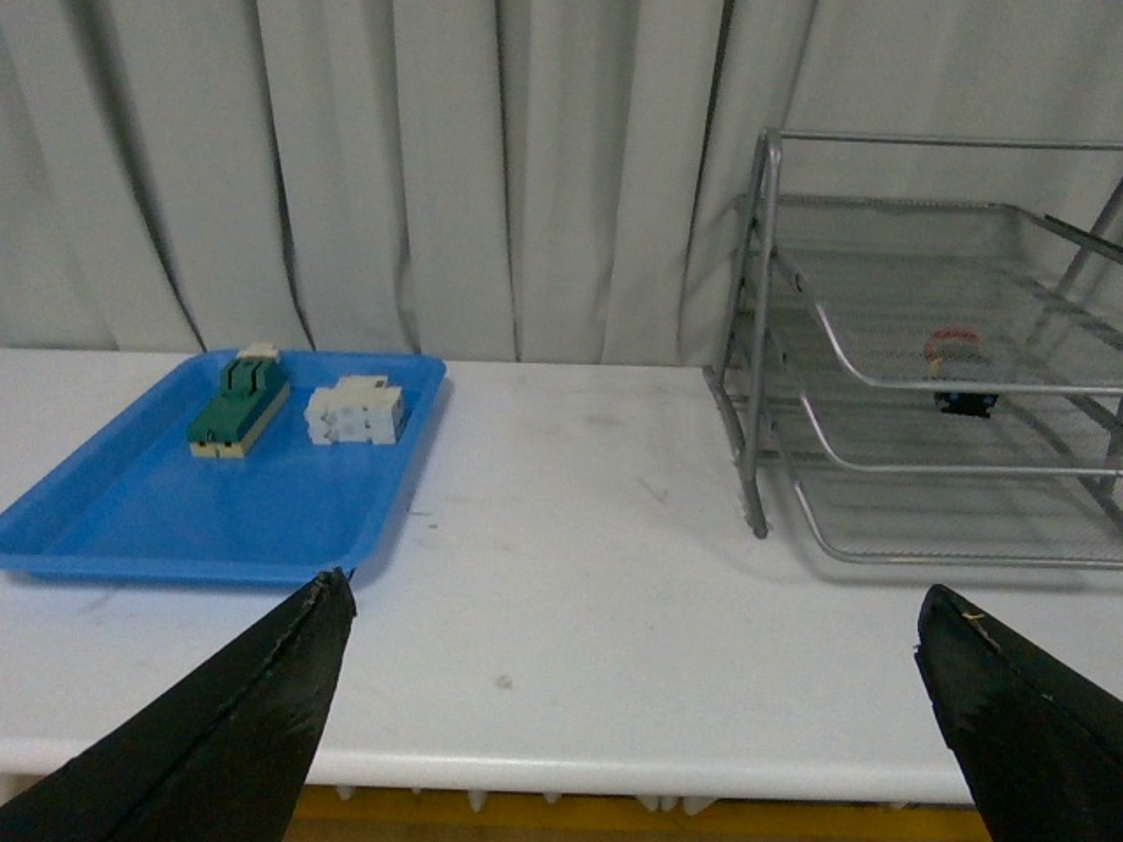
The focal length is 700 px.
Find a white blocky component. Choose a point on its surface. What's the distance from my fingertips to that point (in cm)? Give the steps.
Where the fingertips would meet: at (622, 578), depth: about 10.2 cm
White blocky component: at (360, 407), depth: about 58.8 cm
Ahead = object depth - fingertip depth = 58.8 - 10.2 = 48.6 cm
Right of the fingertips: about -17.7 cm
Down from the fingertips: about -4.1 cm
Total distance = sqrt(ahead^2 + right^2 + down^2) = sqrt(48.6^2 + (-17.7)^2 + (-4.1)^2) = 51.9 cm
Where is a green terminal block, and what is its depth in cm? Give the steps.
Location: (232, 421)
Edges: (202, 457), (276, 354)
Apparent size = sqrt((276 - 202)^2 + (457 - 354)^2) = 127 px
Real size: about 11.7 cm
Depth = focal length * real size / apparent size = 700 * 11.7 / 127 = 64.5 cm
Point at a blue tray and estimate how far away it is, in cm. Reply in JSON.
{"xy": [134, 509], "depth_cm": 53.0}
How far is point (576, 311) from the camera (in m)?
0.716
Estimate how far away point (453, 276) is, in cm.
69.0
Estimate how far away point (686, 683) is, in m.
0.405
